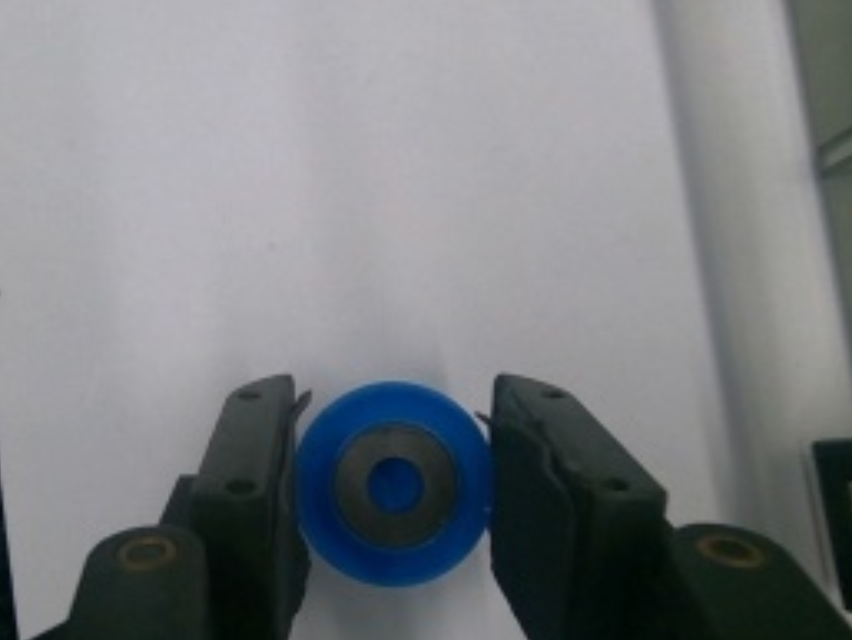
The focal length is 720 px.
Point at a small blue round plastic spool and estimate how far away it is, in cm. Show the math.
Position in the image: (386, 402)
Edges: (394, 383), (394, 585)
Span in the image = 585 - 383 = 202 px
Real span ≈ 2.6 cm
Distance from the camera = focal length · real span / span in the image = 720 · 2.6 / 202 = 9.3 cm
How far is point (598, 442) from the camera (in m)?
0.08
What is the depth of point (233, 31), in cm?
12.3
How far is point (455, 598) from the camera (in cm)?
11.6
